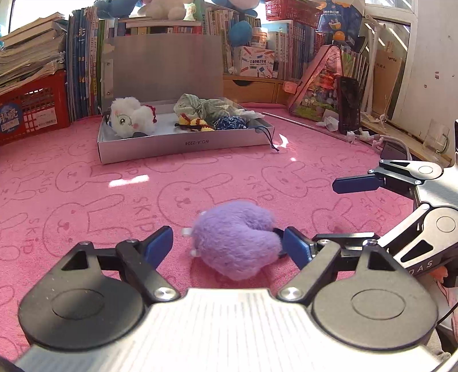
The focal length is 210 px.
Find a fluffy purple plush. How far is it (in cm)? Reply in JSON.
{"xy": [235, 237], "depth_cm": 14.2}
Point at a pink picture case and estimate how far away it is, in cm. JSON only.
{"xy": [318, 85], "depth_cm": 54.1}
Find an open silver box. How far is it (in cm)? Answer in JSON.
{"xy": [186, 142], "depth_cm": 31.3}
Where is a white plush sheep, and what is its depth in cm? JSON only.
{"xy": [129, 120], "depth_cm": 32.7}
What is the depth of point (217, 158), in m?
0.319
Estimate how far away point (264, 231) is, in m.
0.147
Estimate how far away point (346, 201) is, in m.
0.265
